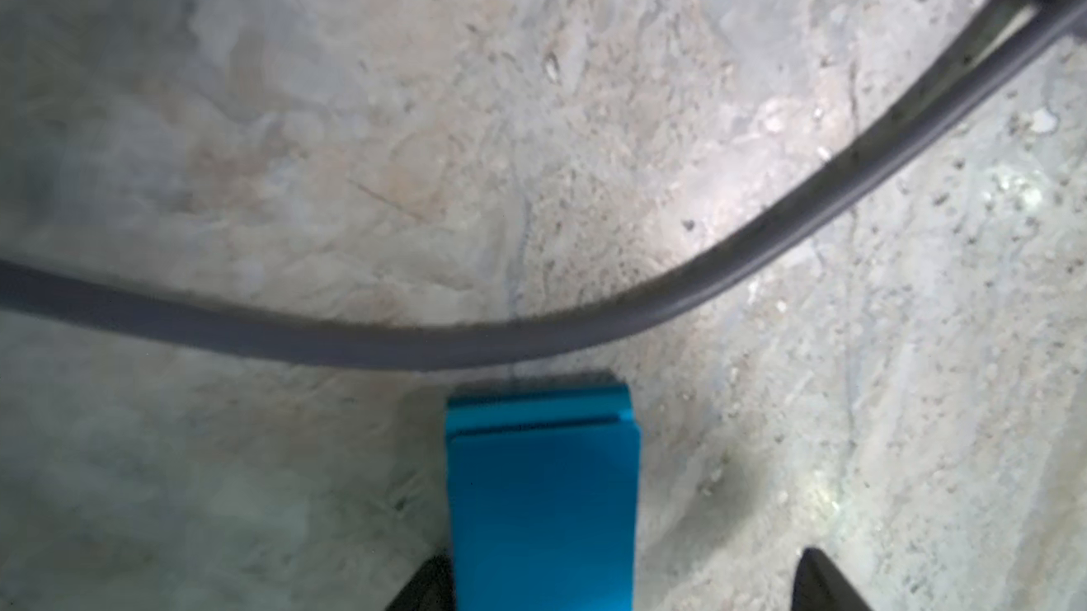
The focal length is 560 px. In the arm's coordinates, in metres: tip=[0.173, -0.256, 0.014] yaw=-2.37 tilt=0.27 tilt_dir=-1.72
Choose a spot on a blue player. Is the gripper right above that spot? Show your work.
Blue player: at (540, 520)
Where the gripper would land: (624, 569)
Gap right in the image ≈ -0.014 m
Gap up in the image ≈ 0.016 m
Image right, in the arm's axes = (cos(yaw), sin(yaw)) = (cos(-2.37), sin(-2.37)) = (-0.717, -0.697)
Image up, in the arm's axes = (-sin(yaw), cos(yaw)) = (0.697, -0.717)
Move = gap right · image right + gap up · image up = -0.014 · (-0.717, -0.697) + 0.016 · (0.697, -0.717) = (0.021, -0.002) m
Goal = tip + move = (0.173, -0.256) + (0.021, -0.002) = (0.194, -0.258) m
Distance to move = √(0.021² + (-0.002)²) = 0.021 m
Lined up (within 0.02 m)? 0.021 ≥ 0.02, so no
